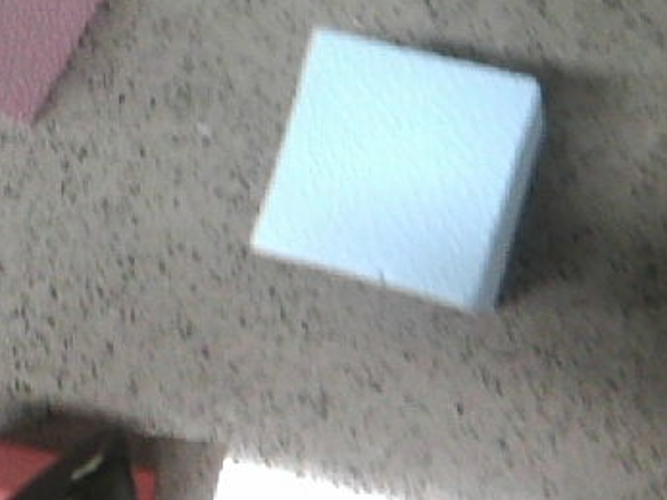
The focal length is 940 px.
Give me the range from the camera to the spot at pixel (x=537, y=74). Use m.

0.288 m

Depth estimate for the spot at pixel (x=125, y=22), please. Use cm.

32.1 cm

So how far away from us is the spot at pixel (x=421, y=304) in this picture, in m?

0.290 m

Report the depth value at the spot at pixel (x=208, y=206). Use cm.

30.9 cm

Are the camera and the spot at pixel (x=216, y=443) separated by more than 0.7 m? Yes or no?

no

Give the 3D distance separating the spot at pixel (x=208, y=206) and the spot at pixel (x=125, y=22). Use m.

0.068 m

